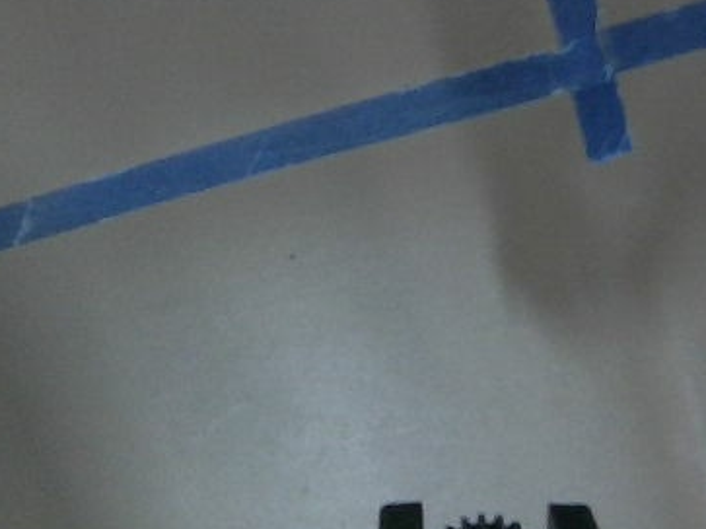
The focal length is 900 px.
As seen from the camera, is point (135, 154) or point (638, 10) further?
point (135, 154)

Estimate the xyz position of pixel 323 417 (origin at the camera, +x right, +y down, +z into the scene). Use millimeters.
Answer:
(-7, 37, 223)

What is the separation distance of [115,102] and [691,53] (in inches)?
5.11

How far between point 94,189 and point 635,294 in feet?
0.424

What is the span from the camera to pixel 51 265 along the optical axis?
22.8 cm

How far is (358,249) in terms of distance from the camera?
0.211 meters

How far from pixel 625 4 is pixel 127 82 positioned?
113mm

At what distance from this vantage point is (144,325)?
8.94 inches

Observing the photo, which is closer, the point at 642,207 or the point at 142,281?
the point at 642,207

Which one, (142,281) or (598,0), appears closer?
(598,0)

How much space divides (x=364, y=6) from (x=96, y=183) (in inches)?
3.04

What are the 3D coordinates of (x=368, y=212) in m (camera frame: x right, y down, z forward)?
(0.004, -0.012, 0.208)

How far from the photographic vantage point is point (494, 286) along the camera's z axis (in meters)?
0.206

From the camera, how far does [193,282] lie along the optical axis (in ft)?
0.727

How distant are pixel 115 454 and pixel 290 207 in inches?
3.20

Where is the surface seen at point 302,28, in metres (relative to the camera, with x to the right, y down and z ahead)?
(-0.011, -0.053, 0.201)

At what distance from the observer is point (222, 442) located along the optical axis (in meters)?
0.231

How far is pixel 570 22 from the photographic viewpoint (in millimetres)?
189

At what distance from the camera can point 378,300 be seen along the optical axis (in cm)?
21.3

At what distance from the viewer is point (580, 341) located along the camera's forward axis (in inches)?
8.08

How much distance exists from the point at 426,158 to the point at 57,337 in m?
0.104
